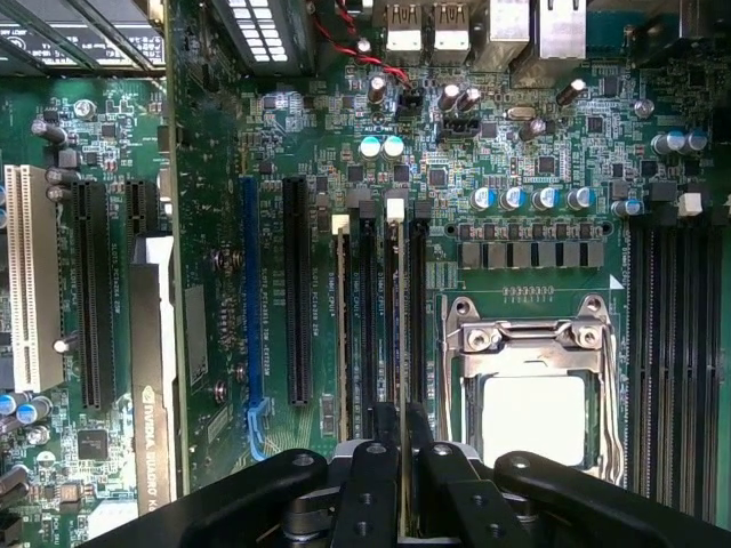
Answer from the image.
[request] Can you tell how far point (358, 292) is from the camera, in mm?
[reply] 183
[request] What distance separates the green motherboard seen at (547, 148) from the camera, in mm?
[reply] 186
[request] Between point (128, 369) and the green motherboard seen at (547, 148), how far is it, in mm?
[reply] 196
[request] Which of point (310, 429) and point (226, 397) is at the greater distance from the camera?
[reply] point (310, 429)
[request] For point (128, 369) and point (101, 30), which is farther from the camera?
[reply] point (128, 369)
[request] How far away from the viewer does point (633, 25) sit, in mm?
[reply] 177
[request] How far back from the lens is point (671, 416), in mm?
[reply] 191
